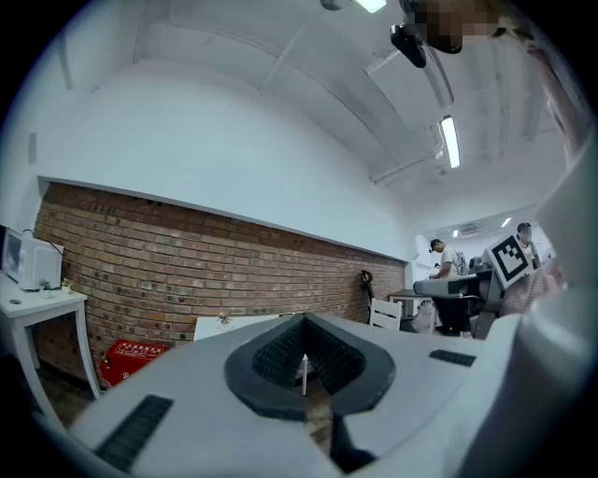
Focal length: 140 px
- farther one between pixel column 213, row 125 and pixel column 422, row 246: Pixel column 422, row 246
- range to pixel column 377, row 294: 6.4ft
- pixel column 299, row 179 z-depth: 4.0ft
- pixel column 313, row 159-pixel column 287, row 205 closer to camera: Pixel column 287, row 205
